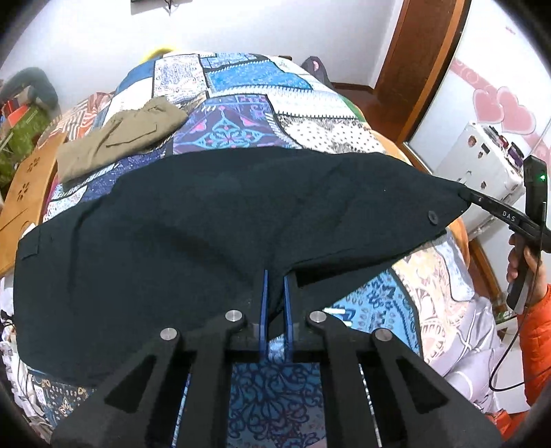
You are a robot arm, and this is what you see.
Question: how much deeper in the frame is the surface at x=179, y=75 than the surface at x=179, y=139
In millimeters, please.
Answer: Roughly 190 millimeters.

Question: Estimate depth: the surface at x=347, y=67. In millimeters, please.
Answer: 1627 millimeters or so.

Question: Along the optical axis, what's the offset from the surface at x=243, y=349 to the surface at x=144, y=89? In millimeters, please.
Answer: By about 394 millimeters.

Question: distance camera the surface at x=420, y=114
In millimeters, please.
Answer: About 1005 millimeters.

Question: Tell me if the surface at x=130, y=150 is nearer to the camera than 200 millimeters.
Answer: No.

